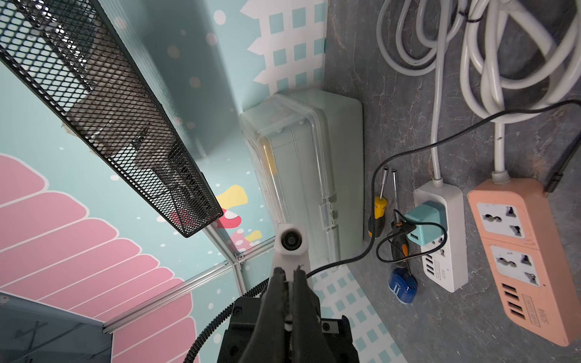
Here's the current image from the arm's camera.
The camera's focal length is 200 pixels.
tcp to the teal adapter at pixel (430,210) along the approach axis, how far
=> Approximately 15.9 centimeters.
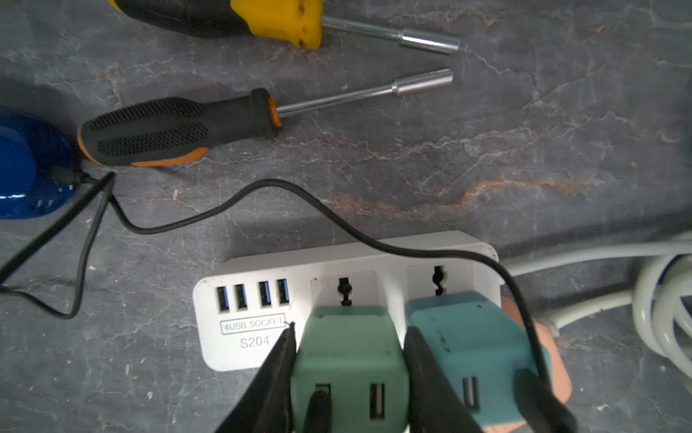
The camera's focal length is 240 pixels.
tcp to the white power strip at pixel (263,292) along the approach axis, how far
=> Approximately 3.2 centimeters.
